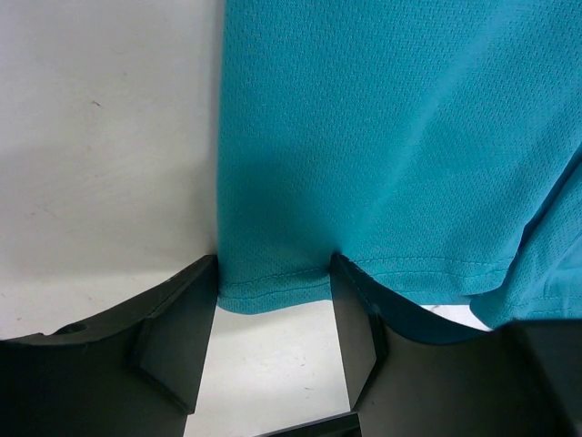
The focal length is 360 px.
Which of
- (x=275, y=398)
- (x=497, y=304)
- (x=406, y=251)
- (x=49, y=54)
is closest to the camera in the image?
(x=49, y=54)

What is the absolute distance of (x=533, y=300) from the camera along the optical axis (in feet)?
0.610

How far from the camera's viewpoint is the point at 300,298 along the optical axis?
6.40 inches

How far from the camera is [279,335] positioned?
0.656 ft

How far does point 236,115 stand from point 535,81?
0.323 feet

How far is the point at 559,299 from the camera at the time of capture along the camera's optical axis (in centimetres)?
19.1

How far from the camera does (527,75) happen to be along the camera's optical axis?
11.4cm

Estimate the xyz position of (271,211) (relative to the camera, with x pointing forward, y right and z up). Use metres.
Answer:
(0.134, -0.005, 0.004)

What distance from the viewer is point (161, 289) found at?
10.3 centimetres

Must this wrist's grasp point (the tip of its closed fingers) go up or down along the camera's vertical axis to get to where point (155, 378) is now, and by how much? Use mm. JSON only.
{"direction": "down", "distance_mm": 19}

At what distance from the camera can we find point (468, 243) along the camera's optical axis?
15.8 centimetres

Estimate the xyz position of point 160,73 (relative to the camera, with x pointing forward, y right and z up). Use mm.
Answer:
(100, -35, 43)

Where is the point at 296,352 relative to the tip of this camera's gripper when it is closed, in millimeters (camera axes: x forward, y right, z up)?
(66, 13, -62)

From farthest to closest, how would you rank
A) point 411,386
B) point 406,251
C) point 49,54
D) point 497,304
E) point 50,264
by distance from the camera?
point 497,304 > point 406,251 > point 50,264 > point 49,54 > point 411,386

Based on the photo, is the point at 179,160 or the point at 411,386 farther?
the point at 179,160

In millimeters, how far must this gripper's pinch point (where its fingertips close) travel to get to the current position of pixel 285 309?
45

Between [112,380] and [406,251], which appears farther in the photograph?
[406,251]

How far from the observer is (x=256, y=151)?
118 millimetres

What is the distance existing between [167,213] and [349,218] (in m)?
0.070

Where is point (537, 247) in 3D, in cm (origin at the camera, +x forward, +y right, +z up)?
(16.3, 11.8, -1.1)

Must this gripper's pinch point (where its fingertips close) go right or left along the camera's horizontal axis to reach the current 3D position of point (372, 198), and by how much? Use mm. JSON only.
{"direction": "right", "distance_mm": 39}

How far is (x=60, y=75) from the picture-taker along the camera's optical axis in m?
0.096

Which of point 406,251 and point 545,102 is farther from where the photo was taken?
point 406,251

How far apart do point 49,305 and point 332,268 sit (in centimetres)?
12.6

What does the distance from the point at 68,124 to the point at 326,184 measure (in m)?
0.085

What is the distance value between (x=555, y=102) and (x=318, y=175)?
0.085m

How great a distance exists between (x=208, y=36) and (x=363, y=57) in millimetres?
44
